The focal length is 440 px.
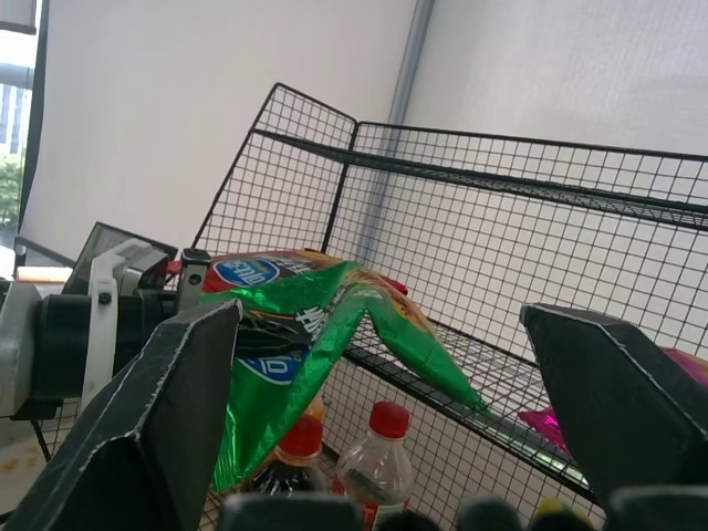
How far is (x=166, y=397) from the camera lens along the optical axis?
6.4 centimetres

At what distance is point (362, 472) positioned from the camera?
0.324 meters

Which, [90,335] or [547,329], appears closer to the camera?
[547,329]

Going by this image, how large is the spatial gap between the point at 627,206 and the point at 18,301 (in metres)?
0.319

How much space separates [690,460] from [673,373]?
1.3 cm

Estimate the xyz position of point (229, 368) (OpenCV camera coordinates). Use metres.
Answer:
(-0.026, 0.022, 0.094)

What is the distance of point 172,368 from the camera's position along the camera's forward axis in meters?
0.067

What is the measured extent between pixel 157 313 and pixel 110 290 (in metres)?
0.022

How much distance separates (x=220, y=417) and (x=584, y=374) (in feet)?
0.226

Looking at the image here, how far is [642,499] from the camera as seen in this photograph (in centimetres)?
5.0

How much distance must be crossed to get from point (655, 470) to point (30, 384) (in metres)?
0.206

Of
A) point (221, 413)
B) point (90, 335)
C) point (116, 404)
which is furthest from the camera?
point (90, 335)

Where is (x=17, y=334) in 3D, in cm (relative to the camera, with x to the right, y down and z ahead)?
(-12.4, 2.5, 16.2)

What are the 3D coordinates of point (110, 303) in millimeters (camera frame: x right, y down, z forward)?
(-102, 16, 185)

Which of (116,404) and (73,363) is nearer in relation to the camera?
(116,404)

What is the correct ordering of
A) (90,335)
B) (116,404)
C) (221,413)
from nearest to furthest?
(116,404), (221,413), (90,335)

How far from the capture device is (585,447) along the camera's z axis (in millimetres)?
78

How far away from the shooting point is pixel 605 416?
0.073 meters

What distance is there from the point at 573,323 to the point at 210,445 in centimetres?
7.1

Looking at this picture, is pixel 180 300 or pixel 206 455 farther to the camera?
pixel 180 300

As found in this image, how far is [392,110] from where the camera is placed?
809mm

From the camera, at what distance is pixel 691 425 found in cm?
5.9

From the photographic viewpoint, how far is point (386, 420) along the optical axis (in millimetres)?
323
